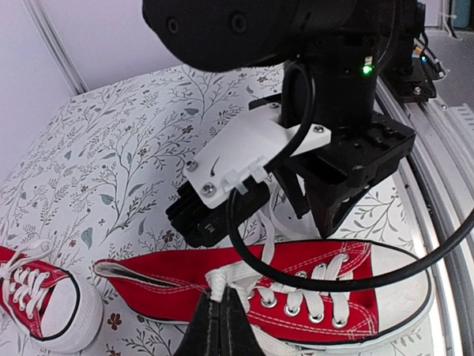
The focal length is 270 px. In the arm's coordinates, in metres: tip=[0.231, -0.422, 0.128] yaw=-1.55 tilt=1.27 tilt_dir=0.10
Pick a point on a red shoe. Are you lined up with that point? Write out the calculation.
Red shoe: pixel (53, 304)
Going straight down, the gripper lands at: (260, 342)
Gap right in the picture ≈ -0.178 m
Gap up in the picture ≈ 0.017 m
Picture right, in the arm's axes = (cos(yaw), sin(yaw)) = (cos(-1.55), sin(-1.55)) = (0.021, -1.000)
Picture up, in the arm's axes = (-sin(yaw), cos(yaw)) = (1.000, 0.021)
Move = gap right × picture right + gap up × picture up = -0.178 × (0.021, -1.000) + 0.017 × (1.000, 0.021) = (0.013, 0.178) m
Goal = tip + move = (0.231, -0.422) + (0.013, 0.178) = (0.244, -0.244) m
Length of the move = √(0.013² + 0.178²) = 0.178 m
Lined up (within 0.02 m)? 0.178 ≥ 0.02, so no
